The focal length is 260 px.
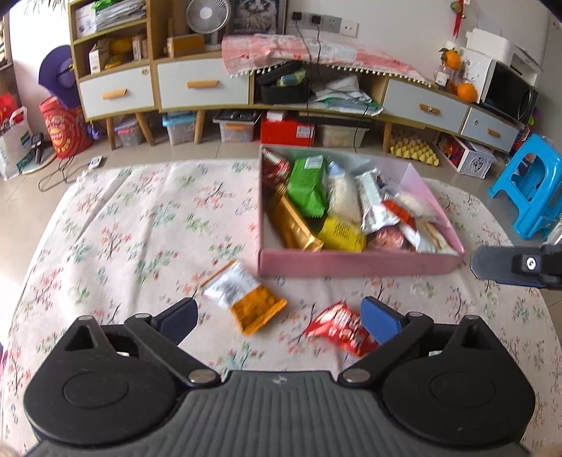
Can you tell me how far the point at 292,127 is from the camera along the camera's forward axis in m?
1.001

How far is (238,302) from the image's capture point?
0.233m

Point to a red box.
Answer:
[286,132]

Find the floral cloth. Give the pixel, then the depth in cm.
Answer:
(141, 225), 29.8 cm

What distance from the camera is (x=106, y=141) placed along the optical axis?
106.5 cm

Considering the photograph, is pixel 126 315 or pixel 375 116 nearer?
pixel 126 315

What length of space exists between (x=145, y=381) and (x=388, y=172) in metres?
0.432

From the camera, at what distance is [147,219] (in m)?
0.305

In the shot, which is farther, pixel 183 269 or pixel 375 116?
pixel 375 116

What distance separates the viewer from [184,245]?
28.5 cm

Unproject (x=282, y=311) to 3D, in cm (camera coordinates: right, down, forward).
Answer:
(0.3, 6.9, 24.4)

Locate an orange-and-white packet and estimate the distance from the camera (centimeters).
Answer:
[242, 297], 23.6 centimeters

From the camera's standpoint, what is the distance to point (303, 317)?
0.792 ft

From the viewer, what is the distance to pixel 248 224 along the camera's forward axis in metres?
0.314

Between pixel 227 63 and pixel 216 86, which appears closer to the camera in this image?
pixel 227 63

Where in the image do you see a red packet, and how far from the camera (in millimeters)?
(339, 330), 208 millimeters

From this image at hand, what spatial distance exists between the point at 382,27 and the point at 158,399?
1409 millimetres

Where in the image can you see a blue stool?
(530, 183)

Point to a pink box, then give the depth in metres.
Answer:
(355, 263), 0.254 metres

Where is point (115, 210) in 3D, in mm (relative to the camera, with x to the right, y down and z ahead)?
(-229, -41, 314)

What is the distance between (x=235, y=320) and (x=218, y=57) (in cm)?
92.4

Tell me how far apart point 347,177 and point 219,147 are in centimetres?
86.0

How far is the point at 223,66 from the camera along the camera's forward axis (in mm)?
790
